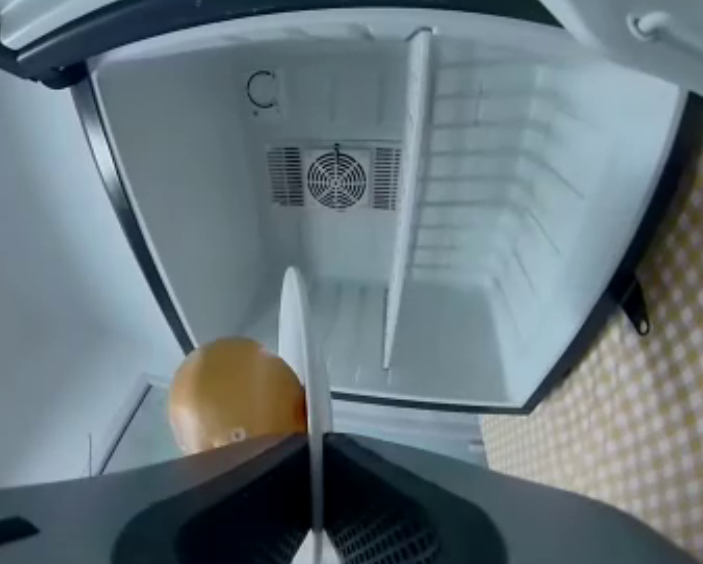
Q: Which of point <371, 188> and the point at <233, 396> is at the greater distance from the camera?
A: Looks like point <371, 188>.
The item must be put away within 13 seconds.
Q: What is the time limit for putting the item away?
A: 13 seconds
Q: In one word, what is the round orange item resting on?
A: Plate
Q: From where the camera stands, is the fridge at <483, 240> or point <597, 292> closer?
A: It looks like point <597, 292> is nearer.
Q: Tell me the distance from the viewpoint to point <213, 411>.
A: That's 10.7 cm.
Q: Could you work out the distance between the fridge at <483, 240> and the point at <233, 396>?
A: Around 45.7 cm, point to point.
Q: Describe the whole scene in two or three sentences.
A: A gripper holds a white plate edge-on in front of an open, empty fridge with a white interior. A round orange item is against one face of the plate. A yellow and white checked surface is visible at the right.
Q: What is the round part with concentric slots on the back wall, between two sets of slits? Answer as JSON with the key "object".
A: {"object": "fan vent"}
